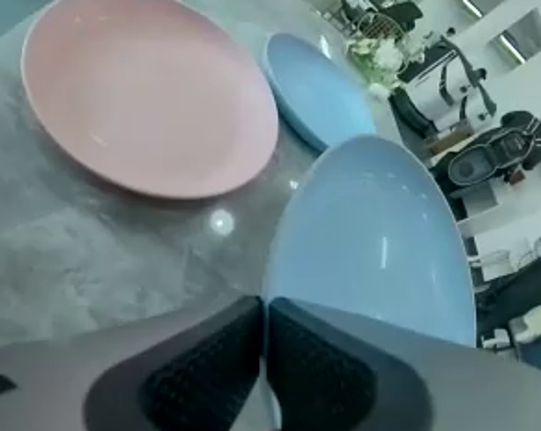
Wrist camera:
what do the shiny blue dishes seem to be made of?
they look like they're made of glazed ceramic.

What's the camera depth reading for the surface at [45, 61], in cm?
About 16.1 centimetres.

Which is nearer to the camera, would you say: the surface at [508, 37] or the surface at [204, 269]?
The surface at [204, 269].

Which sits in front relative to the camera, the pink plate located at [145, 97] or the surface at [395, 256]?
The surface at [395, 256].

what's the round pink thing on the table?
it's a pink plate.

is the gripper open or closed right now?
the gripper looks closed, with its two fingertips touching.

